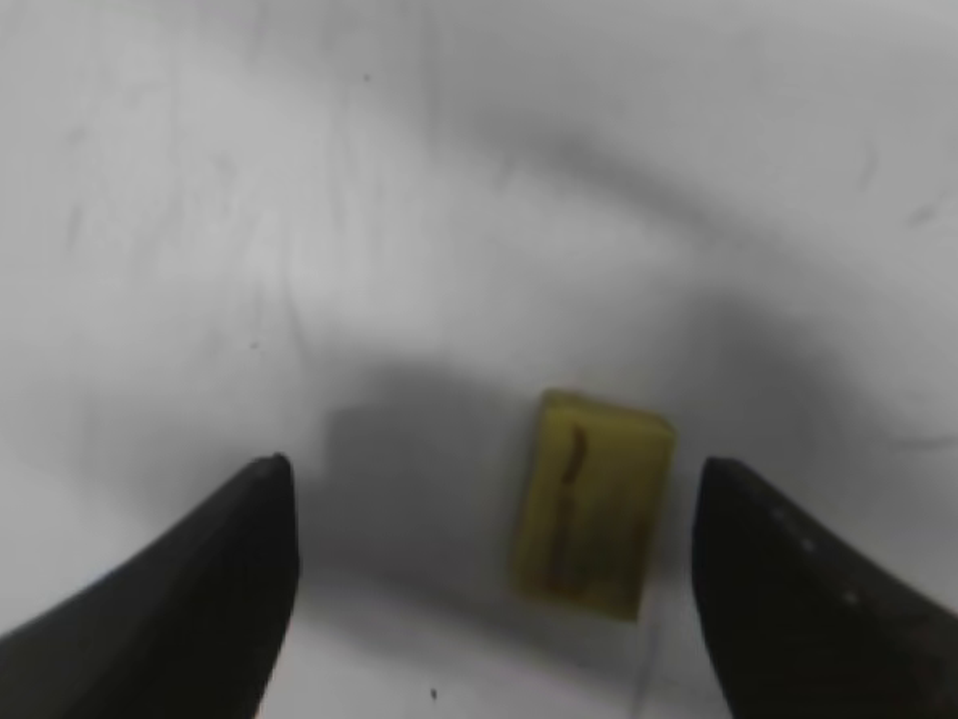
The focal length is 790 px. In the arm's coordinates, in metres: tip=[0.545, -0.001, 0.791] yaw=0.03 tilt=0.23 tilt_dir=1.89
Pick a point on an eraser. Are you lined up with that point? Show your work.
Eraser: at (591, 503)
Where the gripper would land: (495, 465)
Gap right in the picture ≈ 0.016 m
Gap up in the picture ≈ -0.001 m
Picture right, in the arm's axes = (cos(yaw), sin(yaw)) = (cos(0.03), sin(0.03)) = (1.000, 0.030)
Picture up, in the arm's axes = (-sin(yaw), cos(yaw)) = (-0.030, 1.000)
Move = gap right · picture right + gap up · picture up = 0.016 · (1.000, 0.030) + (-0.001) · (-0.030, 1.000) = (0.016, -0.001) m
Goal = tip + move = (0.545, -0.001) + (0.016, -0.001) = (0.561, -0.002) m
Length of the move = √(0.016² + (-0.001)²) = 0.016 m
Lined up (within 0.02 m)? 0.016 < 0.02, so yes
